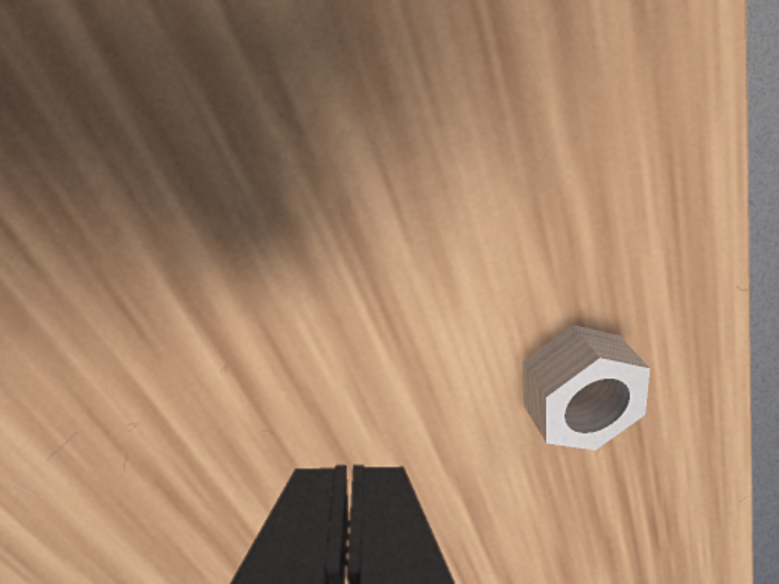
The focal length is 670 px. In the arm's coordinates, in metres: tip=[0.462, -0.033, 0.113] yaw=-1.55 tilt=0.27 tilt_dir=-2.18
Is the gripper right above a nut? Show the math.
Nut: pixel (595, 402)
Where the gripper would land: (304, 304)
Offset right in the image ≈ 0.087 m
Offset up in the image ≈ -0.047 m
Image right, in the arm's axes = (cos(yaw), sin(yaw)) = (cos(-1.55), sin(-1.55)) = (0.021, -1.000)
Image up, in the arm's axes = (-sin(yaw), cos(yaw)) = (1.000, 0.021)
Move = offset right × image right + offset up × image up = 0.087 × (0.021, -1.000) + (-0.047) × (1.000, 0.021) = (-0.045, -0.088) m
New position = tip + move = (0.462, -0.033) + (-0.045, -0.088) = (0.417, -0.121) m
Distance to move = √((-0.045)² + (-0.088)²) = 0.099 m
Lined up (within 0.02 m)? 0.099 ≥ 0.02, so no
